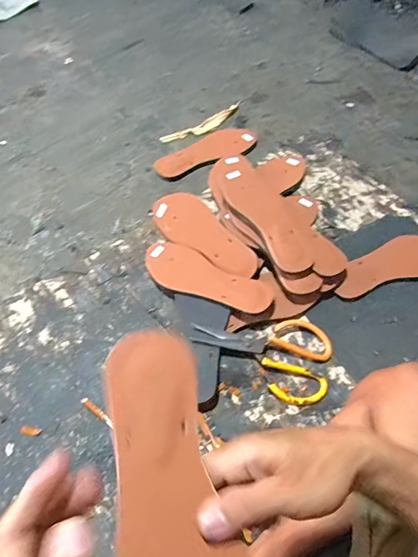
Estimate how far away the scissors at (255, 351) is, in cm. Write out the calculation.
Opposite edges: (191, 323), (314, 404)
Real span across the view ≈ 23.3 cm
Span in the image = √((314 − 191)² + (404 − 323)²) = 147 px
Focal length ≈ 410 px
Distance from the camera = focal length × real span / span in the image = 410 × 23.3 / 147 = 65.0 cm
